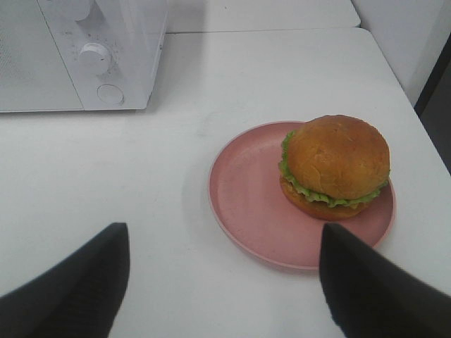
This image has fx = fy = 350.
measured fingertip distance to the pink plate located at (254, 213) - 29.3 cm.
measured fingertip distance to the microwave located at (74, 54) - 41.8 cm.
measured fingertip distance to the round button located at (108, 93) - 43.1 cm.
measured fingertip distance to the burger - 24.3 cm.
